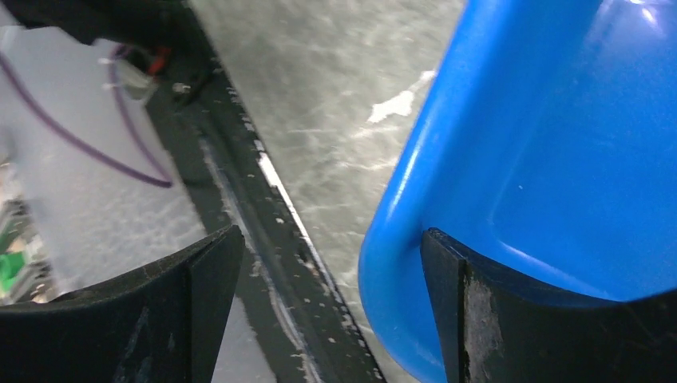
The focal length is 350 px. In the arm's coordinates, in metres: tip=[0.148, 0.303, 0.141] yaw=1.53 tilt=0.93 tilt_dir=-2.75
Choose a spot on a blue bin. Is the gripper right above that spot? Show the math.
Blue bin: at (536, 169)
Spot straight below the gripper: (422, 206)
Offset right in the picture ≈ 0.075 m
Offset up in the picture ≈ 0.028 m
Picture right, in the arm's axes = (cos(yaw), sin(yaw)) = (cos(1.53), sin(1.53)) = (0.041, 0.999)
Picture up, in the arm's axes = (-sin(yaw), cos(yaw)) = (-0.999, 0.041)
Move = offset right × picture right + offset up × picture up = 0.075 × (0.041, 0.999) + 0.028 × (-0.999, 0.041) = (-0.025, 0.076) m
New position = tip + move = (0.148, 0.303) + (-0.025, 0.076) = (0.123, 0.379) m
Length of the move = √((-0.025)² + 0.076²) = 0.080 m
Lined up (within 0.02 m)? 0.080 ≥ 0.02, so no
